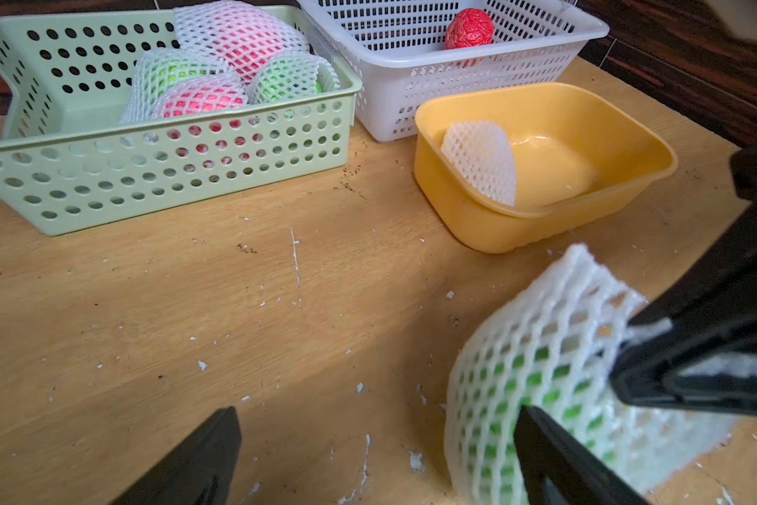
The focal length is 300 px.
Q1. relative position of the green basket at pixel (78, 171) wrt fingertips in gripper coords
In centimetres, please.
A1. Your fingertips get to the green basket if you move the hand 20.8 cm to the left, 4.1 cm up and 15.2 cm forward.

